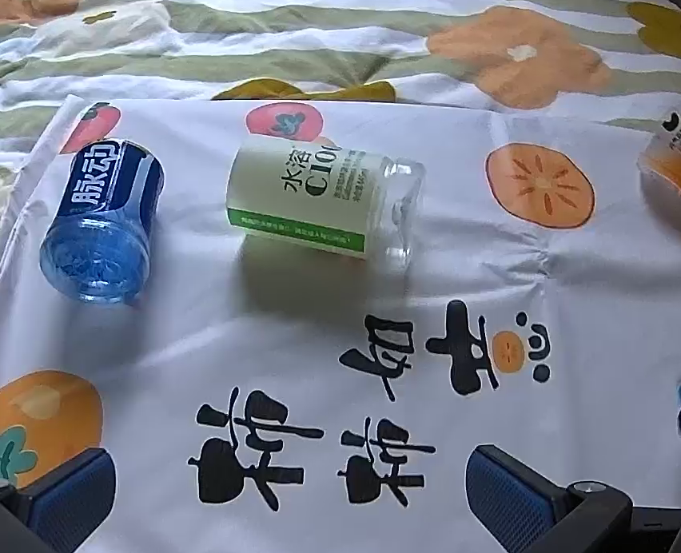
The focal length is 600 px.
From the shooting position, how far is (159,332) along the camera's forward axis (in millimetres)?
332

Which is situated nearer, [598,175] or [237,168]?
[237,168]

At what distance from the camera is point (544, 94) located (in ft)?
2.600

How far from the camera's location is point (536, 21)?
0.910 m

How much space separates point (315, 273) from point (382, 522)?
15.3 centimetres

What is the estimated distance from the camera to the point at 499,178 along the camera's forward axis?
41.2 cm

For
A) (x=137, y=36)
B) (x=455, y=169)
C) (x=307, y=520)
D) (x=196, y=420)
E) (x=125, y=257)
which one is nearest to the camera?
(x=307, y=520)

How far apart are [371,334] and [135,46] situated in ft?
2.509

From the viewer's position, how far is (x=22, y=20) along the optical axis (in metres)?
0.978

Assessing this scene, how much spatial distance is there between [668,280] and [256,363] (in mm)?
275

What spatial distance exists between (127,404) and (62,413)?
1.53 inches

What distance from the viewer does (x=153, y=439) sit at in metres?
0.292

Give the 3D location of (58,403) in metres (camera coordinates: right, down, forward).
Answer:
(-0.157, 0.070, 0.301)

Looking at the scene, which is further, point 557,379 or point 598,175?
point 598,175

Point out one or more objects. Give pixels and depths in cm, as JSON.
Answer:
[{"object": "flowered quilt", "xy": [303, 5], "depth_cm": 93.4}, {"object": "white printed cloth", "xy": [343, 324], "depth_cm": 33.6}]

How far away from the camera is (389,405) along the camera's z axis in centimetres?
30.7

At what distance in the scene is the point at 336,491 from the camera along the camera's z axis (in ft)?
0.908

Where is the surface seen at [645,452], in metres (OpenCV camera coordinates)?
(0.170, 0.093, 0.287)
